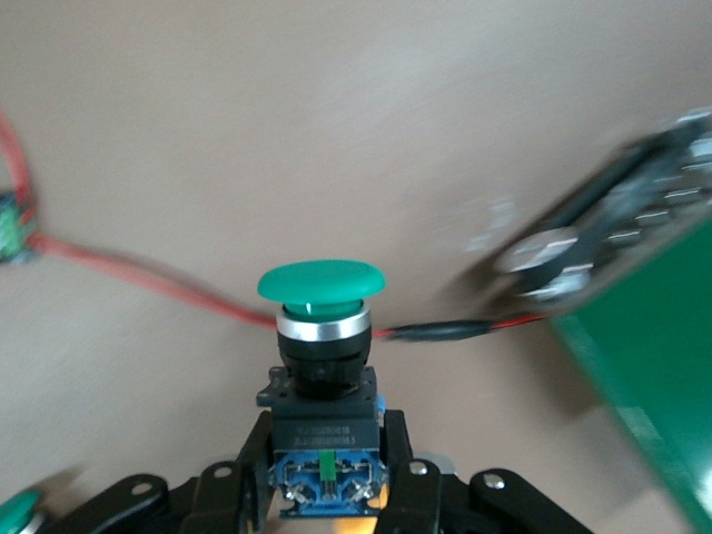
Between pixel x=236, y=229 and pixel x=296, y=404, what's closest to the camera?
Pixel x=296, y=404
Say the depth of the green-capped button at x=319, y=334.
Roughly 127 mm
What is the distance between the green-capped button at x=319, y=334 and pixel x=18, y=88, measured point to point?
Roughly 206 mm
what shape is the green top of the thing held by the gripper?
round
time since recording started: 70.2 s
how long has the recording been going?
70.2 seconds
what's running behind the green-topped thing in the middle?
a red wire
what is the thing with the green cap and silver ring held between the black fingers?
button
